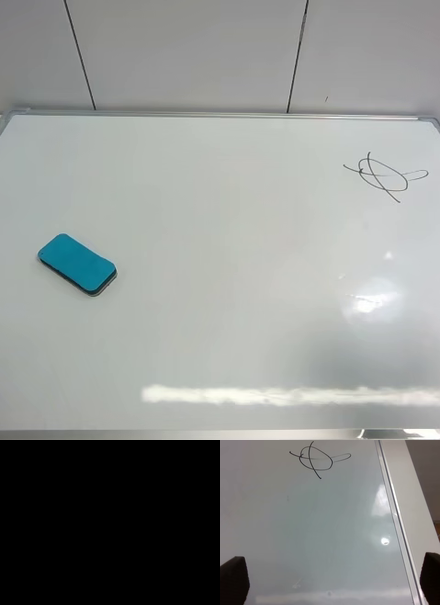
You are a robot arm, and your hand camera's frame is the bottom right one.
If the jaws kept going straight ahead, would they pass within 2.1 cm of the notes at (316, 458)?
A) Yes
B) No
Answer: B
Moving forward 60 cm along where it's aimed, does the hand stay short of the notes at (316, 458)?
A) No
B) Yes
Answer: A
